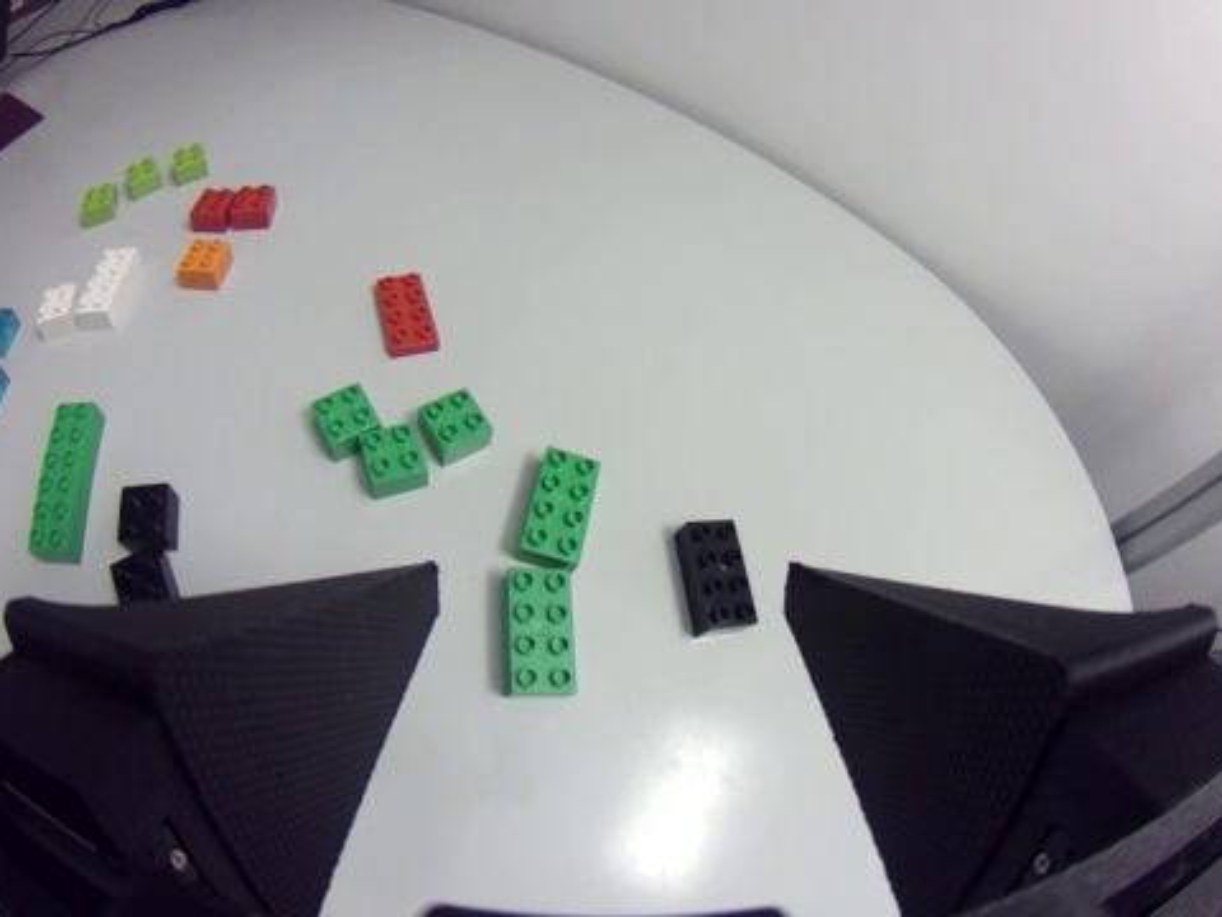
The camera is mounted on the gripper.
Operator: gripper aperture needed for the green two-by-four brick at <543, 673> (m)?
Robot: 0.030 m
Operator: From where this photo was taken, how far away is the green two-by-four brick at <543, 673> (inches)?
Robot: 9.9 in
